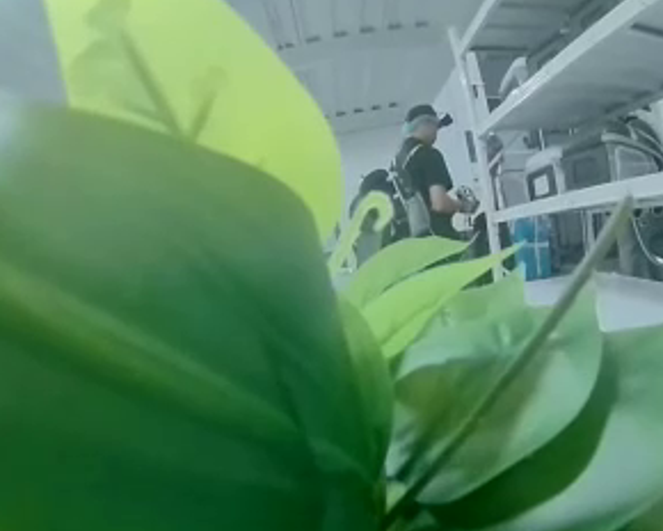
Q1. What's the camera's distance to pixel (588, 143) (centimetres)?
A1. Pixel (588, 143) has a depth from the camera of 103.9 centimetres.

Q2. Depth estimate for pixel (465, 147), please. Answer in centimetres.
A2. The estimated depth of pixel (465, 147) from the camera is 465.2 centimetres.

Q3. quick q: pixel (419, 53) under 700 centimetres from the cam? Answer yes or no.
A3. Yes.

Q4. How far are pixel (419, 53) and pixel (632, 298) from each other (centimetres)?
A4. In the real scene, pixel (419, 53) and pixel (632, 298) are separated by 321.2 centimetres, point to point.

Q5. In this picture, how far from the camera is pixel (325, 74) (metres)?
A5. Looking through the camera, pixel (325, 74) is about 3.533 metres away.

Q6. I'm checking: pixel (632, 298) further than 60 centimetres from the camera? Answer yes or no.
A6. Yes.

